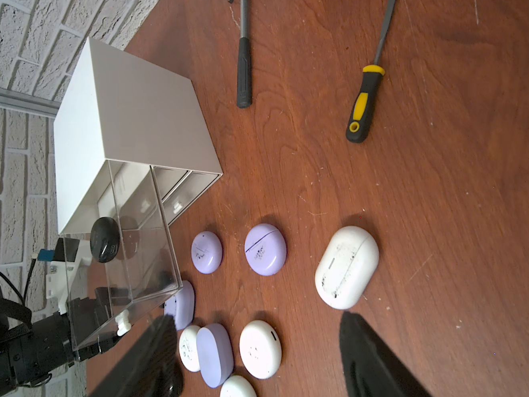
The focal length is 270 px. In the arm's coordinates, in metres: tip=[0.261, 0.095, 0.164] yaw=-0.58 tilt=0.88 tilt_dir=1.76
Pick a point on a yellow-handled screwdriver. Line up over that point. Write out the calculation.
Yellow-handled screwdriver: at (361, 116)
Where the gripper would land: (388, 266)
Error right in the picture ≈ -0.012 m
Error up in the picture ≈ 0.113 m
Picture right, in the arm's axes = (cos(yaw), sin(yaw)) = (cos(-0.58), sin(-0.58)) = (0.836, -0.548)
Picture up, in the arm's axes = (-sin(yaw), cos(yaw)) = (0.548, 0.836)
Move = error right × picture right + error up × picture up = -0.012 × (0.836, -0.548) + 0.113 × (0.548, 0.836) = (0.052, 0.101) m
Target = tip + move = (0.261, 0.095) + (0.052, 0.101) = (0.313, 0.196) m
Length of the move = √(0.052² + 0.101²) = 0.114 m
Lined up already (within 0.02 m)? 0.114 ≥ 0.02, so no
